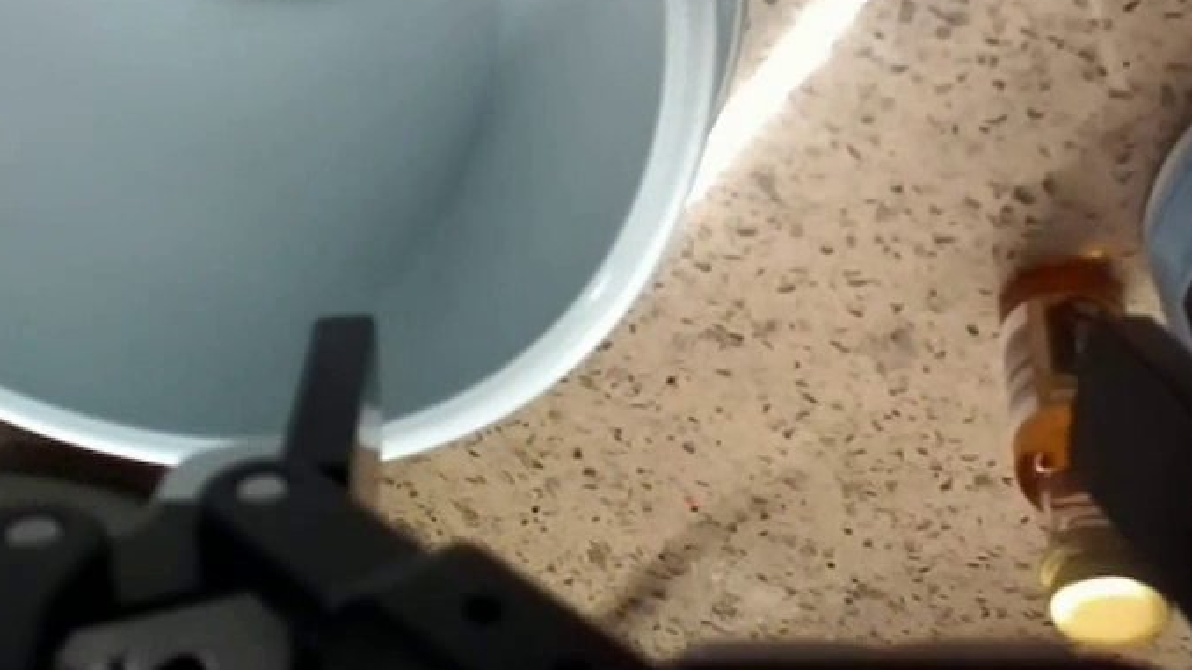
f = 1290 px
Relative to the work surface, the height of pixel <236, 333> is 57 millimetres.
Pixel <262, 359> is 62 millimetres above the work surface.
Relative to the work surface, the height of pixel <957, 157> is 0 millimetres.
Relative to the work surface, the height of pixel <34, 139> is 29 millimetres.
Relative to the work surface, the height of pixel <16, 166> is 37 millimetres.
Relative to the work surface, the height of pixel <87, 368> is 74 millimetres.
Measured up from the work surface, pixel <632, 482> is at 0 millimetres.
